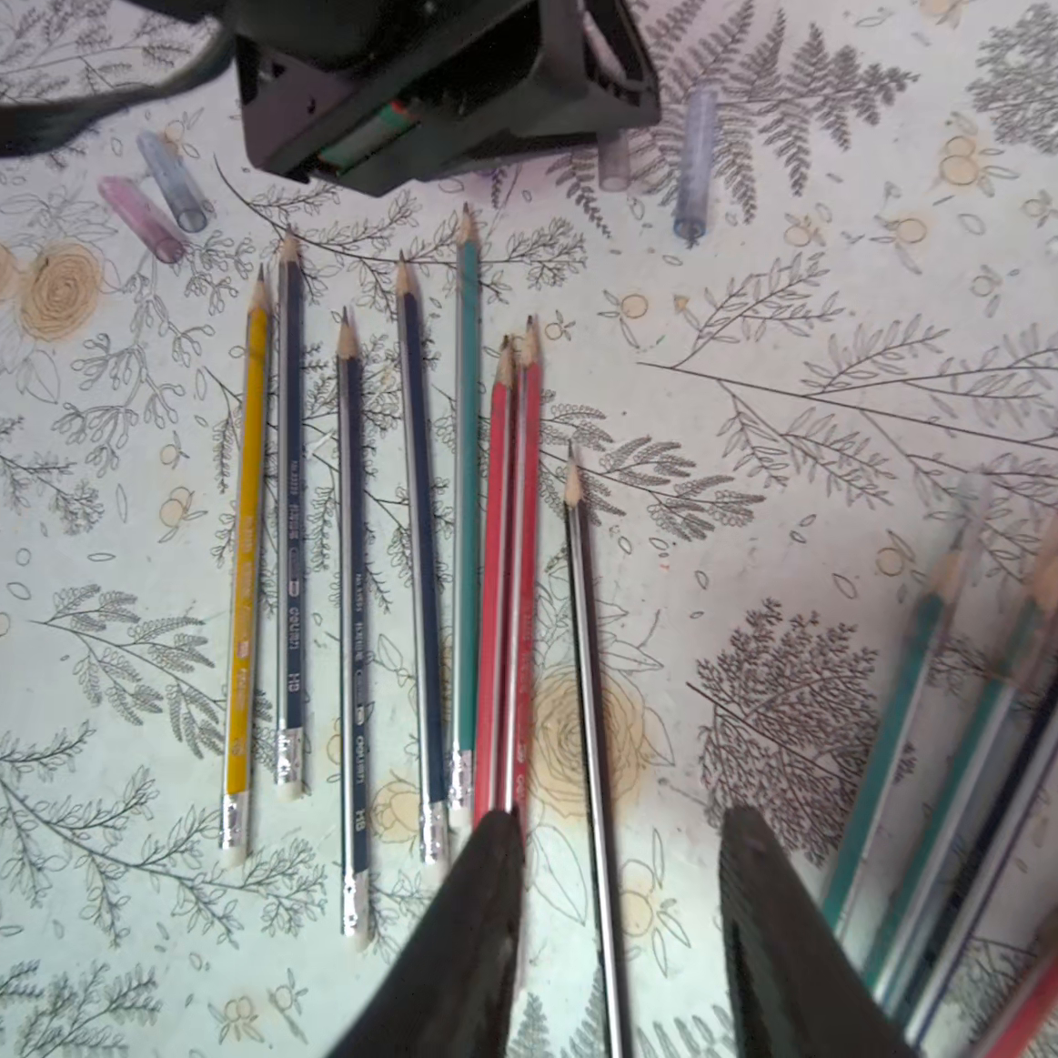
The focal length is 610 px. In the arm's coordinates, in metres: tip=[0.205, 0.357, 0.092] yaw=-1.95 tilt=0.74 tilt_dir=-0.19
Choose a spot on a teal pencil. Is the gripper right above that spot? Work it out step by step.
Teal pencil: at (951, 570)
Where the gripper would land: (666, 776)
Offset right in the image ≈ 0.078 m
Offset up in the image ≈ 0.051 m
Image right, in the arm's axes = (cos(yaw), sin(yaw)) = (cos(-1.95), sin(-1.95)) = (-0.370, -0.929)
Image up, in the arm's axes = (-sin(yaw), cos(yaw)) = (0.929, -0.370)
Move = offset right × image right + offset up × image up = 0.078 × (-0.370, -0.929) + 0.051 × (0.929, -0.370) = (0.019, -0.091) m
Target = tip + move = (0.205, 0.357) + (0.019, -0.091) = (0.224, 0.266) m
Length of the move = √(0.019² + (-0.091)²) = 0.093 m
Lined up (within 0.02 m)? 0.093 ≥ 0.02, so no
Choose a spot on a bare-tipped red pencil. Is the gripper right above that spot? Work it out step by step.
Bare-tipped red pencil: at (502, 418)
Where the gripper would land: (666, 776)
Offset right in the image ≈ -0.050 m
Offset up in the image ≈ 0.098 m
Image right, in the arm's axes = (cos(yaw), sin(yaw)) = (cos(-1.95), sin(-1.95)) = (-0.370, -0.929)
Image up, in the arm's axes = (-sin(yaw), cos(yaw)) = (0.929, -0.370)
Move = offset right × image right + offset up × image up = -0.050 × (-0.370, -0.929) + 0.098 × (0.929, -0.370) = (0.110, 0.010) m
Target = tip + move = (0.205, 0.357) + (0.110, 0.010) = (0.315, 0.367) m
Length of the move = √(0.110² + 0.010²) = 0.110 m
Lined up (within 0.02 m)? 0.110 ≥ 0.02, so no
